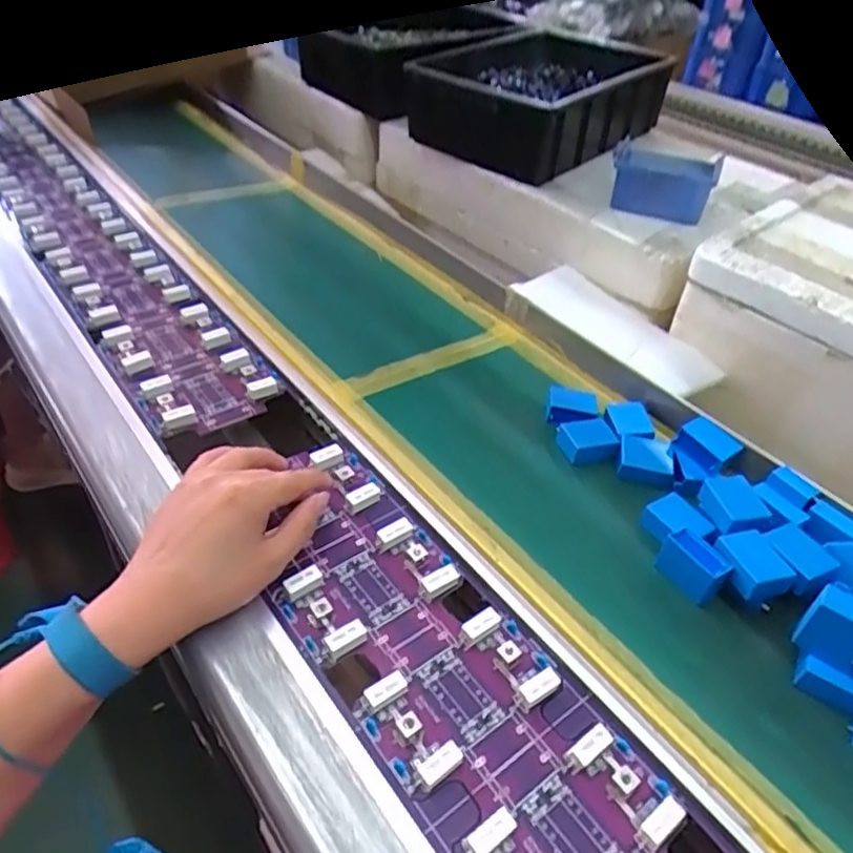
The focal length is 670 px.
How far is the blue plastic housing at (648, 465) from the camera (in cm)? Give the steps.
Opposite edges: (617, 464), (673, 464)
Real size ≈ 4.0 cm
Size in pixels = 673 - 617 = 56 px
Depth = focal length × real size / size in pixels = 670 × 4.0 / 56 = 47.9 cm
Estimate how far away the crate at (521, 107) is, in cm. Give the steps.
Opposite edges: (403, 68), (659, 116)
Real size ≈ 30.0 cm
Size in pixels = √((659 - 403)² + (116 - 68)²) = 260 px
Depth = focal length × real size / size in pixels = 670 × 30.0 / 260 = 77.3 cm
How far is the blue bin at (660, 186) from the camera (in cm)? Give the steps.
Opposite edges: (613, 156), (719, 177)
Real size ≈ 10.9 cm
Size in pixels = √((719 - 613)² + (177 - 156)²) = 108 px
Depth = focal length × real size / size in pixels = 670 × 10.9 / 108 = 67.6 cm
